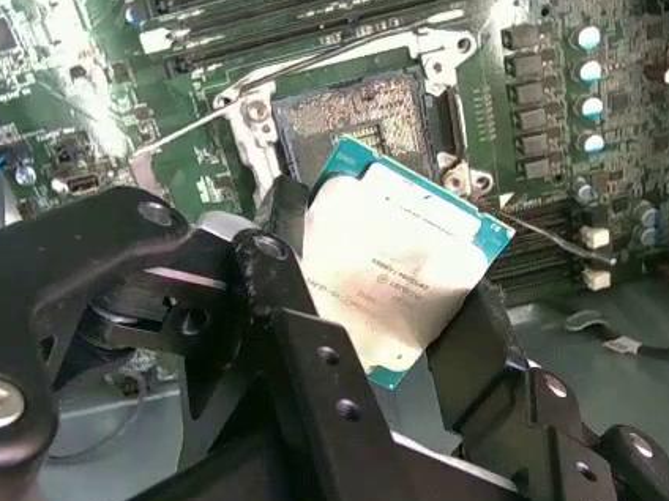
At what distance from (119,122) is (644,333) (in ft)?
0.762

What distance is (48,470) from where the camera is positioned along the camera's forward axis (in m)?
0.265

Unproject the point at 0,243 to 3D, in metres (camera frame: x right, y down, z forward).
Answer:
(-0.045, -0.001, 0.084)

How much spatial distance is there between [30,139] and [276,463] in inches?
8.86

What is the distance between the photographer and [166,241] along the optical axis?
0.339ft

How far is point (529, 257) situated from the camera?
282 millimetres

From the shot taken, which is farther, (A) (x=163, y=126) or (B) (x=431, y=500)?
(A) (x=163, y=126)

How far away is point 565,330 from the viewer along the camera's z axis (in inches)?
10.81

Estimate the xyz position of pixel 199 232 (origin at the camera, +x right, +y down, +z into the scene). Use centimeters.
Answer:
(-2.6, -0.3, 12.1)

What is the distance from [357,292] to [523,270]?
0.158 meters

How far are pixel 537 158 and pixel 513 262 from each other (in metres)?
0.048

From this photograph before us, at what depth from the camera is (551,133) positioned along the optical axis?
0.260 meters

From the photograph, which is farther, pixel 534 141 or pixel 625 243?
pixel 625 243

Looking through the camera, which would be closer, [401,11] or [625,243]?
[401,11]

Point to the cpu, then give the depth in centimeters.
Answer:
(396, 276), 14.6 centimeters

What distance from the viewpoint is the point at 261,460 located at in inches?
2.95

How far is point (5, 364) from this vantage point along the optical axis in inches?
2.63

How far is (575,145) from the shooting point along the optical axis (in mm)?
263
